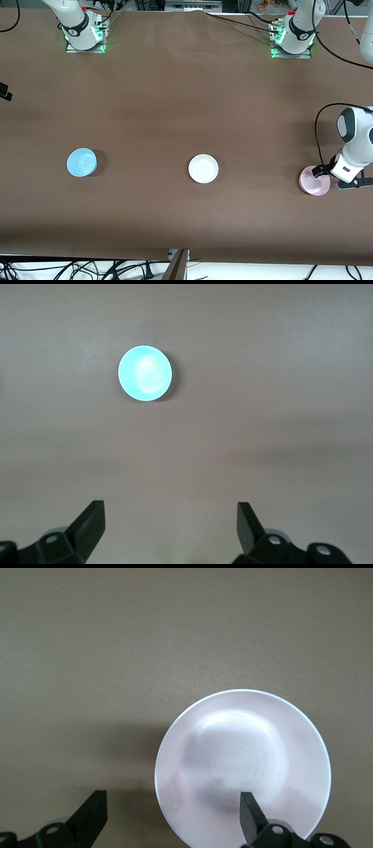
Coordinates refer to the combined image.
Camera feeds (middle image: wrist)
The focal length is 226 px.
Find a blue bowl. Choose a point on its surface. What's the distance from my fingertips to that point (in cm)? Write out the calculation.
Where the fingertips would meet: pixel (173, 507), depth ≈ 16.4 cm
Blue bowl: pixel (144, 373), depth ≈ 53.0 cm
Ahead = object depth - fingertip depth = 53.0 - 16.4 = 36.6 cm
Right of the fingertips ≈ -9.1 cm
Down from the fingertips ≈ -18.2 cm
Distance = √(ahead² + right² + down²) = √(36.6² + (-9.1)² + (-18.2)²) = 41.9 cm
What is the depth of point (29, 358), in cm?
54.3
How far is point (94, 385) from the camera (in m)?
0.549
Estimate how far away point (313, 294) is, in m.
0.484
